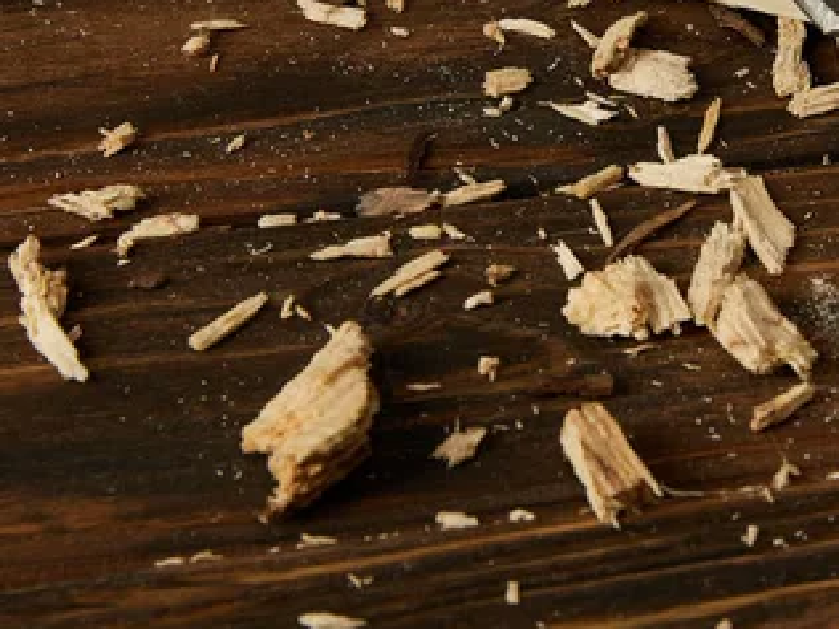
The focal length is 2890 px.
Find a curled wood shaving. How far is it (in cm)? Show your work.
Location: (317, 423)
Edges: (269, 516), (362, 333)
Apparent size = sqrt((362 - 269)^2 + (516 - 333)^2) = 205 px
Real size ≈ 4.9 cm
Distance = focal length * real size / apparent size = 2890 * 4.9 / 205 = 69.1 cm
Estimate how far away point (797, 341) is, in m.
0.713
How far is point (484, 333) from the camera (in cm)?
72.1
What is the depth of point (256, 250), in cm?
73.9
